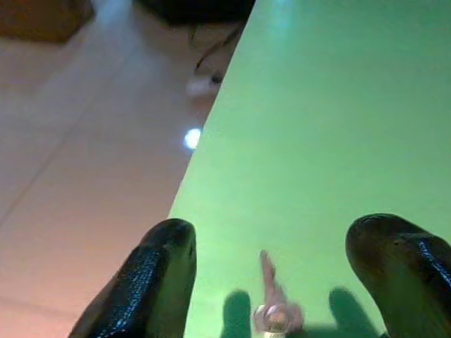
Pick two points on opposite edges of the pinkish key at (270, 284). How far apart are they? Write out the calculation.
True size ≈ 5.0 cm
Edge pixels: (263, 250), (282, 335)
Size in the image = sqrt((282 - 263)^2 + (335 - 250)^2) = 87 px
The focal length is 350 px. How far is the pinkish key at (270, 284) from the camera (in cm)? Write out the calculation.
Depth = focal length * true size / size in the image = 350 * 5.0 / 87 = 20.1 cm
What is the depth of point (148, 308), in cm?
6.1
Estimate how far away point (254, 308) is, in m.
0.189
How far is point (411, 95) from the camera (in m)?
0.306
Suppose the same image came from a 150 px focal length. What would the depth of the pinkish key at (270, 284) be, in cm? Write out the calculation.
Depth = focal length * true size / size in the image = 150 * 5.0 / 87 = 8.6 cm
